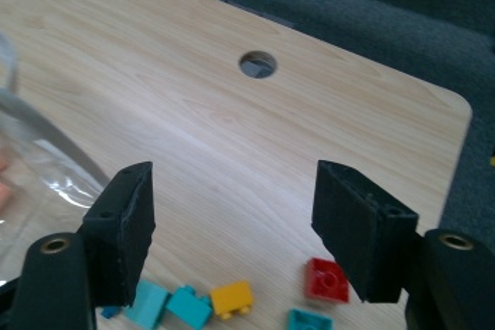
[INFO] the yellow studded block at (x=232, y=299) len: 3.1 cm
[INFO] the yellow studded block at (x=232, y=299) physical width: 1.9 cm
[INFO] measured distance the yellow studded block at (x=232, y=299) to the small teal plastic building block at (x=190, y=306): 3.3 cm
